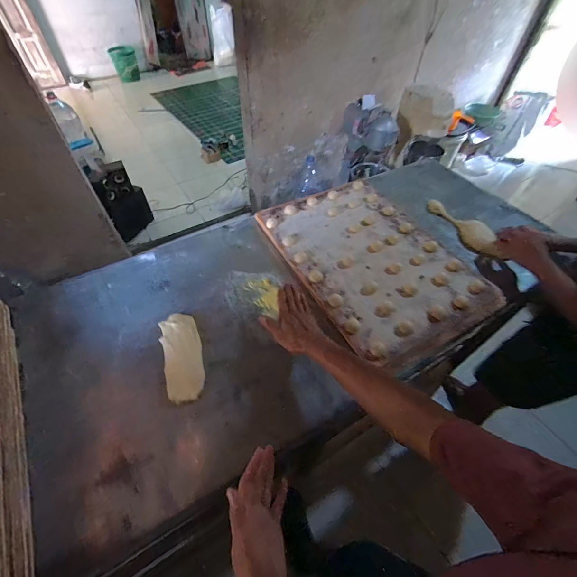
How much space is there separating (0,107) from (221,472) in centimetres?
168.4

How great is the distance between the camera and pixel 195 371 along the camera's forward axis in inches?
24.97

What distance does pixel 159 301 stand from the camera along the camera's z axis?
763 millimetres

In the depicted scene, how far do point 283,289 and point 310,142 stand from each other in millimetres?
1734

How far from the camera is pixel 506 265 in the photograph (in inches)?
34.48

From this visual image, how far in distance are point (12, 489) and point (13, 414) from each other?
141 millimetres

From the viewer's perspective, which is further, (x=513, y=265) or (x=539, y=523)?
(x=513, y=265)

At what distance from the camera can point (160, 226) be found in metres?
2.160

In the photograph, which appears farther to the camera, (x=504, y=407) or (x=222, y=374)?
(x=504, y=407)

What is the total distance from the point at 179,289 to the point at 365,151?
1.833 m

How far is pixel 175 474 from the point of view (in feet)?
1.820

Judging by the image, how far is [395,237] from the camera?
2.928ft

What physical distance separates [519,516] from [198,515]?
0.486 m

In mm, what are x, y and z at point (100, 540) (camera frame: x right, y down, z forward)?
(-293, 393, 477)

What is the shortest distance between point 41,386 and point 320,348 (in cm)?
57.0

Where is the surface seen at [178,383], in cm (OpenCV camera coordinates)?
(-22.3, 19.3, 62.1)

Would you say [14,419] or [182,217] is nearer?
[14,419]

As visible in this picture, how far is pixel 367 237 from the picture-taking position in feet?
2.944

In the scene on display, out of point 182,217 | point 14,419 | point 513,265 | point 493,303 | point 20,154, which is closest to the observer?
point 14,419

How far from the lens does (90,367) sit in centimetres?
66.1

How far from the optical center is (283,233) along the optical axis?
2.920ft

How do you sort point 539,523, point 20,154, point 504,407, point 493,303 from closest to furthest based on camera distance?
point 539,523
point 493,303
point 504,407
point 20,154

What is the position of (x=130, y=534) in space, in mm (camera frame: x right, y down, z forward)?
(-254, 396, 492)
